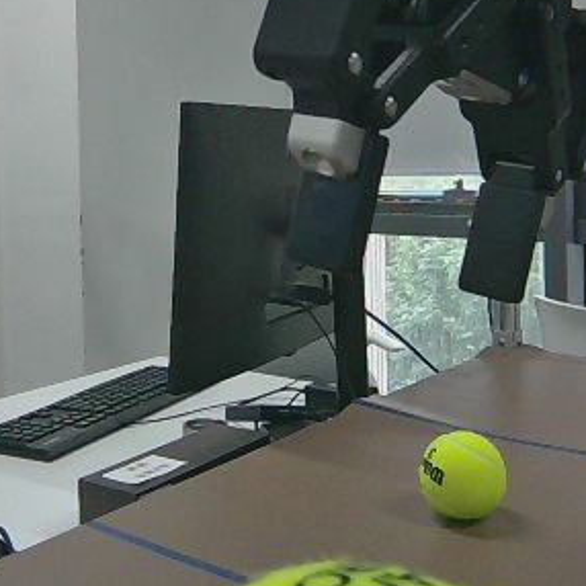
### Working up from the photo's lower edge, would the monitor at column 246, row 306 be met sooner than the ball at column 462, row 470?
no

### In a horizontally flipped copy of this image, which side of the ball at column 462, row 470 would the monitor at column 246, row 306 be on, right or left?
right

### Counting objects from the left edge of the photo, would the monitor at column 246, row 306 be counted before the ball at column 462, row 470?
yes

